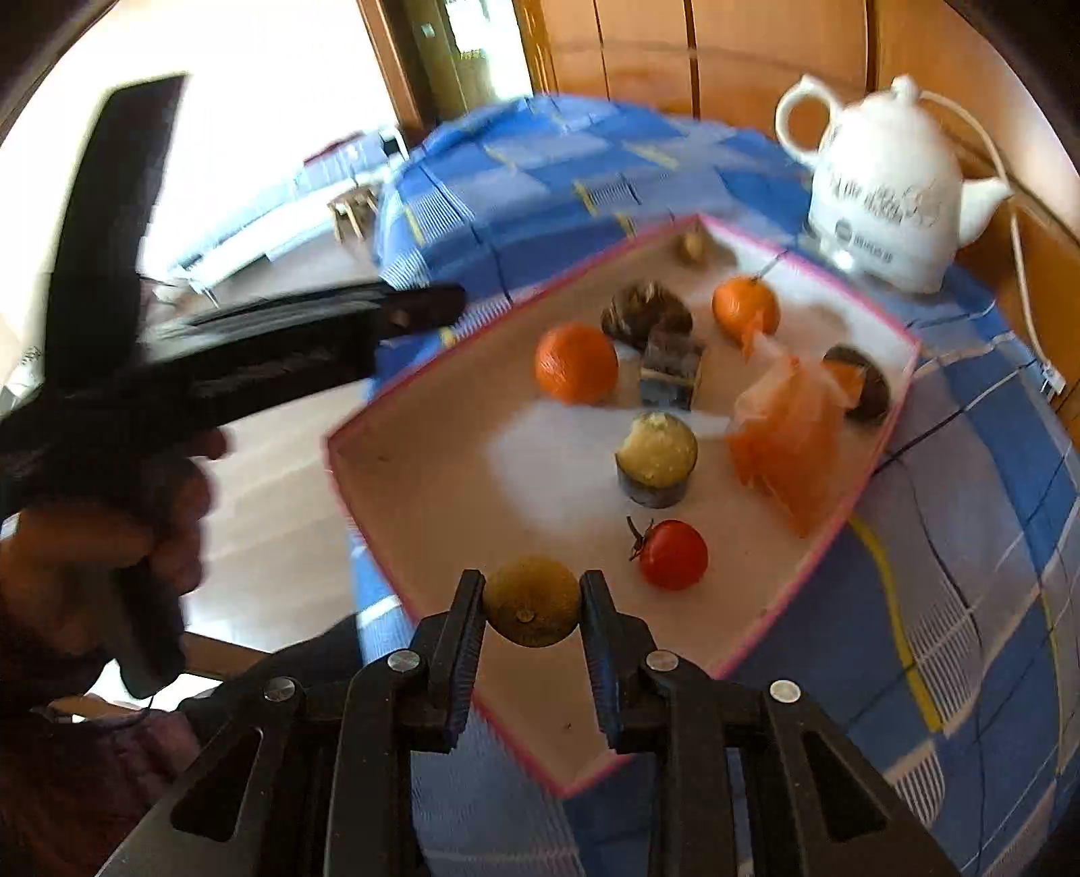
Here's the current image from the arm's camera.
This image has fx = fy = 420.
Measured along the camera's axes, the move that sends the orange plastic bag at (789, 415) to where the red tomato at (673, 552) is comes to 5cm left, 5cm down and 1cm forward.
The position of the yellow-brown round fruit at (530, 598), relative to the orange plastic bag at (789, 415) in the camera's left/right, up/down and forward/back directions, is 9cm left, 5cm down and 3cm back.
